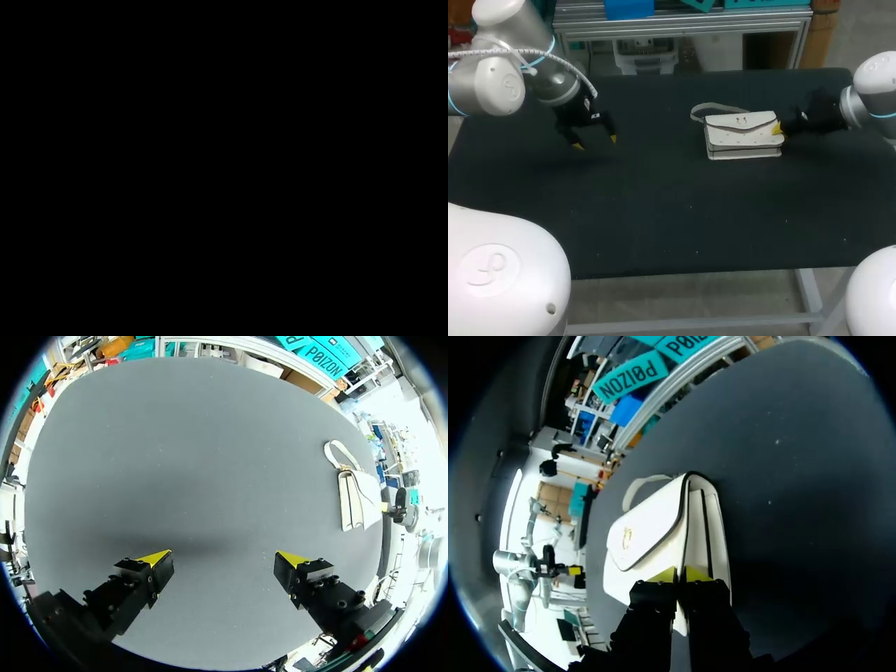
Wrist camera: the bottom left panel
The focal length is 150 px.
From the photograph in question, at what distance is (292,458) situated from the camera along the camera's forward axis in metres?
0.232

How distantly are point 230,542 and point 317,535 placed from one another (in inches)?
6.62

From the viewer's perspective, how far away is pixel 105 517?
0.480ft

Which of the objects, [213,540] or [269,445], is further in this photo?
[269,445]

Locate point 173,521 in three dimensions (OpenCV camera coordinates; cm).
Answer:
(-6.1, 2.0, 17.1)

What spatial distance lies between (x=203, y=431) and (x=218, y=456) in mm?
45

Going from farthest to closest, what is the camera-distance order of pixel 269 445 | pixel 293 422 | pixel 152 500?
pixel 293 422 > pixel 269 445 > pixel 152 500

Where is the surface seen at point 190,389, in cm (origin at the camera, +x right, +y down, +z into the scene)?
(-5.9, -20.1, 19.8)

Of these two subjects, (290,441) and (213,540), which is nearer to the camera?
(213,540)

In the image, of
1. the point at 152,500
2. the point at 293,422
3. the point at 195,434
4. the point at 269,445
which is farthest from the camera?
the point at 293,422

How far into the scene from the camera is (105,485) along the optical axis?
0.150 m

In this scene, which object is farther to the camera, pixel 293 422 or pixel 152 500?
pixel 293 422

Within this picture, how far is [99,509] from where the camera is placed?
0.145 metres

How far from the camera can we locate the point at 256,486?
8.09 inches

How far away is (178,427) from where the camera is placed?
0.608 ft

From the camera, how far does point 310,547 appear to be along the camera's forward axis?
0.223 m

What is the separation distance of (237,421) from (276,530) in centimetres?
17.9

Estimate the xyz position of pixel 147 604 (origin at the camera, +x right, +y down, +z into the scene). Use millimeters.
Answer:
(-44, 59, 64)

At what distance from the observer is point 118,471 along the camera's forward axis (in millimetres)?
157

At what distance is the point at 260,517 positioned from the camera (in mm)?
202

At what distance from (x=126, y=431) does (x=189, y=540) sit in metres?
0.181

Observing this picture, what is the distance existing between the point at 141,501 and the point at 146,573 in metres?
0.117

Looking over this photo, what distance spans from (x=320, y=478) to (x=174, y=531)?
0.276 meters
